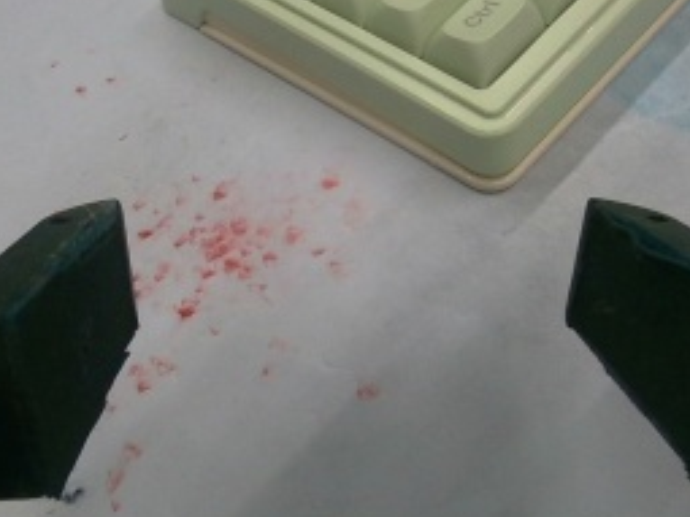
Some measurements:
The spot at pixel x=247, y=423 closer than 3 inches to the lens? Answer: no
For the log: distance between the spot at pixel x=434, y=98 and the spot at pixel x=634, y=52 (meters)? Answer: roughly 0.056 meters
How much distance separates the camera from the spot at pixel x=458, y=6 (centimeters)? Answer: roughly 14.0 centimeters
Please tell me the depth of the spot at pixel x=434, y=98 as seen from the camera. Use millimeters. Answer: roughly 135 millimeters
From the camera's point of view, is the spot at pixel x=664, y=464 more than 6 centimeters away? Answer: yes
